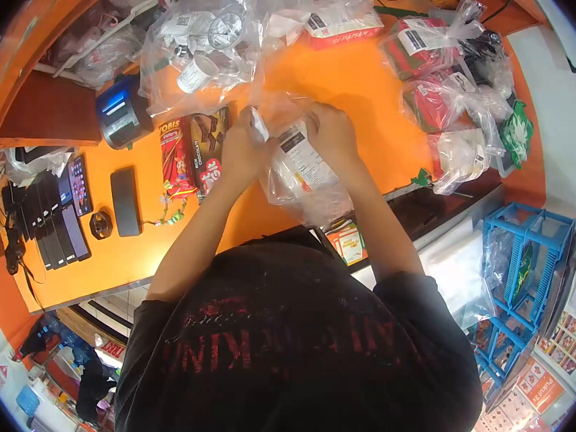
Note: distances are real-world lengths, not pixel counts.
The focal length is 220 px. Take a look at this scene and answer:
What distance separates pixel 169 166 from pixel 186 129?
0.085 m

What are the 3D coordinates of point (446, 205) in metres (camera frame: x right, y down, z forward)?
(0.747, -0.048, 0.851)

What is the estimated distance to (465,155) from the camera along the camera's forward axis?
0.349 meters

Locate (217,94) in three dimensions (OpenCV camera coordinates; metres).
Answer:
(-0.135, -0.231, 0.361)

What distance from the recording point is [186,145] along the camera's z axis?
15.61 inches

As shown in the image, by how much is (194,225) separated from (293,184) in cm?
18.1

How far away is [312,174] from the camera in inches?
15.10

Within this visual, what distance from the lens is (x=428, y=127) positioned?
1.335 ft

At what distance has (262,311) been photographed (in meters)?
0.192

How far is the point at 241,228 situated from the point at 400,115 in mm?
431

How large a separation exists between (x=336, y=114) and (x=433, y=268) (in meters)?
0.446

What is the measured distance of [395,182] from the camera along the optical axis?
457mm

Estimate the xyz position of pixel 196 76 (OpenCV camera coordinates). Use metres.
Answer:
(-0.156, -0.238, 0.299)

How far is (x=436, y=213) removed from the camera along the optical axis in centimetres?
85.2

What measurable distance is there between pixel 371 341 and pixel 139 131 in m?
0.540

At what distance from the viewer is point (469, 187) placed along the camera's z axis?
769 millimetres

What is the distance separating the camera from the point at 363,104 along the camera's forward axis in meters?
0.408
